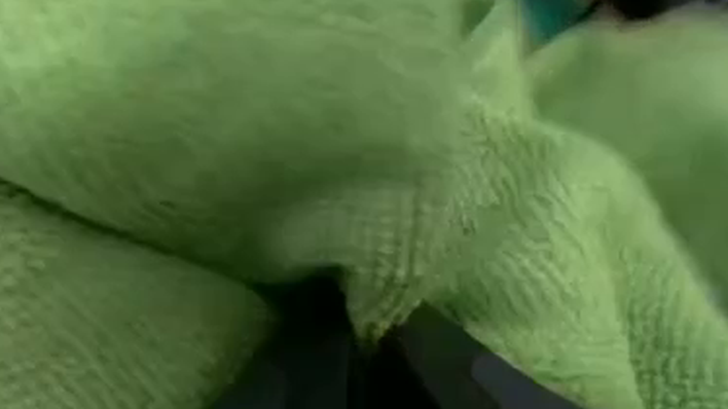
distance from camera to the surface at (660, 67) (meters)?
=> About 0.183 meters
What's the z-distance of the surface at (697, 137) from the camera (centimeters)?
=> About 17.3 centimeters
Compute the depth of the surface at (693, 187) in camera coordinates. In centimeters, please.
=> About 17.6 centimeters
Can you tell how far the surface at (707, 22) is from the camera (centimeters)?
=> About 19.1 centimeters
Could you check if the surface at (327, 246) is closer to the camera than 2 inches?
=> No
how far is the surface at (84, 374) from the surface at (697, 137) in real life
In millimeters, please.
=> About 159 millimeters
